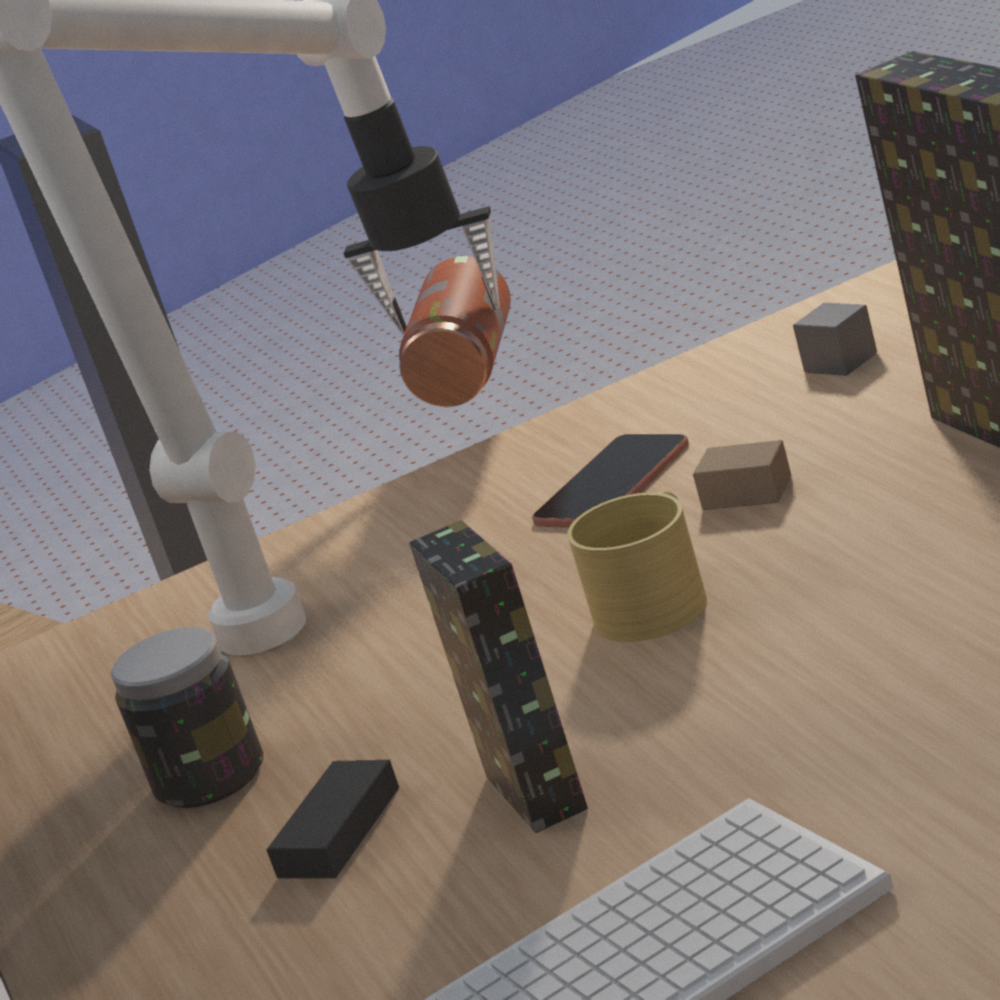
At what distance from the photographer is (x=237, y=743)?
5.224 feet

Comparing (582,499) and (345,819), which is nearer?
(345,819)

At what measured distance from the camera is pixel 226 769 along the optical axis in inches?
62.53

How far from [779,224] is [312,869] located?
3.818 meters

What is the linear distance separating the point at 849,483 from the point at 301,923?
0.589m

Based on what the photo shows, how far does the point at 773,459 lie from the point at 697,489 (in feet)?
0.212

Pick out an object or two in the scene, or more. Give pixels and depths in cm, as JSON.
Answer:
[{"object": "box", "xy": [333, 819], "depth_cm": 148.5}]

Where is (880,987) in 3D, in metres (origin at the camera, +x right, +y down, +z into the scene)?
(0.201, 0.258, 1.218)

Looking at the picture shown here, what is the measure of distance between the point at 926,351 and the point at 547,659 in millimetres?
404

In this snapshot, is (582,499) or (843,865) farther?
(582,499)

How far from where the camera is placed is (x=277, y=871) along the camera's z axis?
1.481m

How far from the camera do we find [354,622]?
1.795 meters

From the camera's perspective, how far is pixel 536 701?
141.9 centimetres

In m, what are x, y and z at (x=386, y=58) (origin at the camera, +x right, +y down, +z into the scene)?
(-0.303, -1.178, 6.150)

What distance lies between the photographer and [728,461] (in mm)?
1790

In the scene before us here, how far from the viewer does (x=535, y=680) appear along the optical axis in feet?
4.640

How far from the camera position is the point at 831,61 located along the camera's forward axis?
6.190 m

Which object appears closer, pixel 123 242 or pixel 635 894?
pixel 635 894
